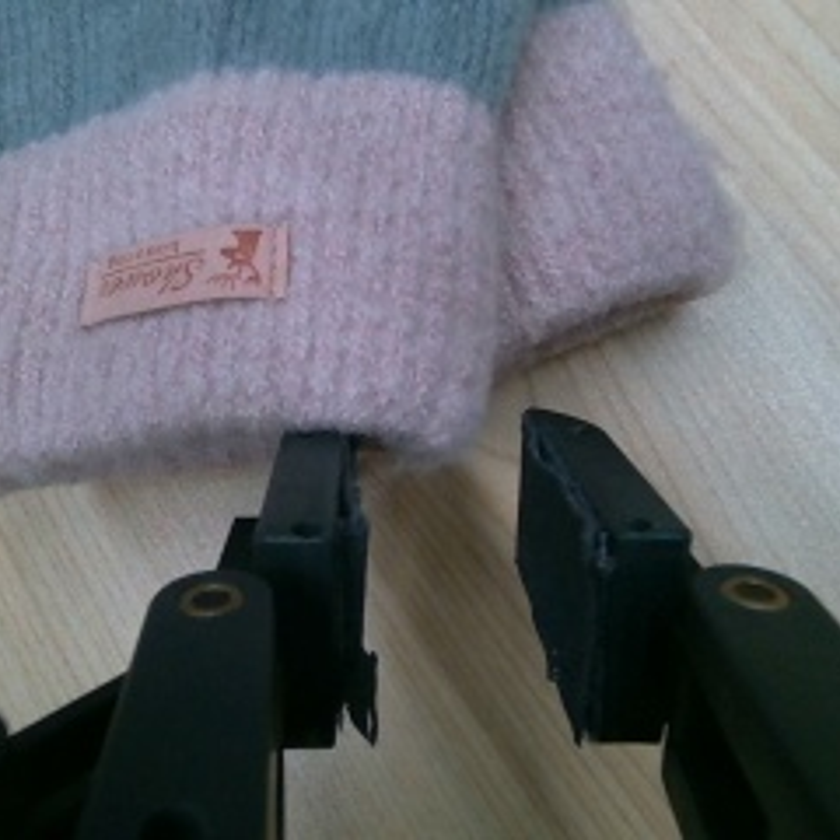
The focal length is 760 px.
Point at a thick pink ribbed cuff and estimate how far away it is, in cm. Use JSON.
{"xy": [351, 159], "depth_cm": 10.7}
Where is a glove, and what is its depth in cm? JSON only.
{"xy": [617, 211], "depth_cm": 11.4}
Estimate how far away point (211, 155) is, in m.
0.11
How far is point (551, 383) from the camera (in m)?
0.13
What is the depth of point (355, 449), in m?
0.10
